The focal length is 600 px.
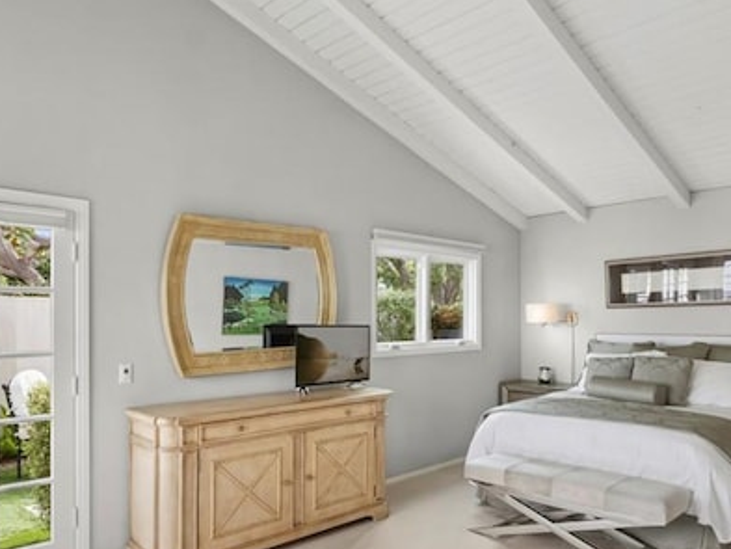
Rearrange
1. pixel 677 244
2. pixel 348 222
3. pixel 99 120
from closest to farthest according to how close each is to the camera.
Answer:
1. pixel 99 120
2. pixel 348 222
3. pixel 677 244

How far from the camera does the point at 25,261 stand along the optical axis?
302 centimetres

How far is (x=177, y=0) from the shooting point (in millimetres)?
3684

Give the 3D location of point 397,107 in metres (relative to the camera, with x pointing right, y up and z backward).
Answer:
(0.24, 1.32, -4.86)

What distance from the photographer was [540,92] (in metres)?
4.33

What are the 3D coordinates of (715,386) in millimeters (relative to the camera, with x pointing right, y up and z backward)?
(2526, -818, -4467)

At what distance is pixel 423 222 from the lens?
534 cm

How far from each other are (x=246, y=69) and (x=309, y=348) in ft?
6.25

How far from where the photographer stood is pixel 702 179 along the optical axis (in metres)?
5.30

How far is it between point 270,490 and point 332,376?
941mm

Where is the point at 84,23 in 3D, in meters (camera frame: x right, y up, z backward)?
(-1.54, 1.37, -3.26)

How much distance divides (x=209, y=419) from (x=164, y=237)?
1144 millimetres

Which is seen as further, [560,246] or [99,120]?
[560,246]

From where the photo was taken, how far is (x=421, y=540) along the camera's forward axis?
12.1 feet

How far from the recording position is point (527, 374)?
642 centimetres

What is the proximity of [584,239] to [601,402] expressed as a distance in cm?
219

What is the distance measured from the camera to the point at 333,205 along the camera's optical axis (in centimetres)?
455

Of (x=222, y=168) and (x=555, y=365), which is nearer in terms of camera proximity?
(x=222, y=168)

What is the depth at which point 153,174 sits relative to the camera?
3.50 m

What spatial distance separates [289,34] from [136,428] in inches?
110

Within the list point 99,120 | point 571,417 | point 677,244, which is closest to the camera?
point 99,120

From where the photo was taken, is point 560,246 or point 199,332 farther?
point 560,246

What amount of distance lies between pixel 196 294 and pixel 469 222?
3103 mm
